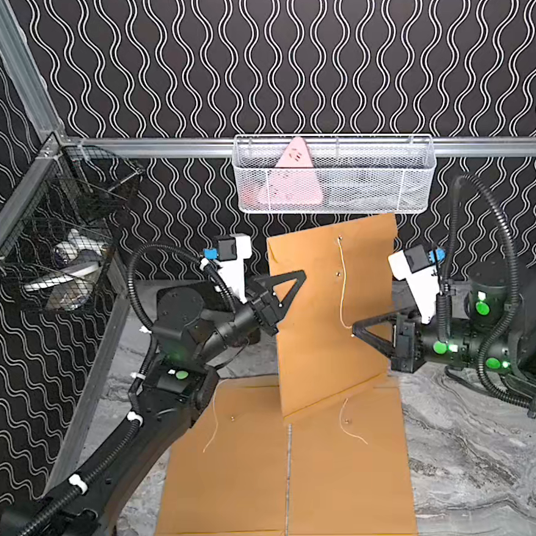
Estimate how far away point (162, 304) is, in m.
0.561
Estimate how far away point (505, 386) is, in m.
0.457
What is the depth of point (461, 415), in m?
0.981
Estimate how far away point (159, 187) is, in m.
1.055
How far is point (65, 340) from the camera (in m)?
0.989
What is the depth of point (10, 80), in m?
0.826
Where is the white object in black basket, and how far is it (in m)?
(77, 258), 0.884 m
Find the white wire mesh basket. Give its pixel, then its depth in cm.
(400, 174), 86.3 cm
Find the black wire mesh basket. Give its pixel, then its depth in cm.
(55, 252), 85.2 cm
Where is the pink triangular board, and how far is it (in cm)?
(293, 181), 88.0 cm
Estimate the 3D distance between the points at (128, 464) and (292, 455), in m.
0.478
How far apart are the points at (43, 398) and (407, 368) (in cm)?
76.8
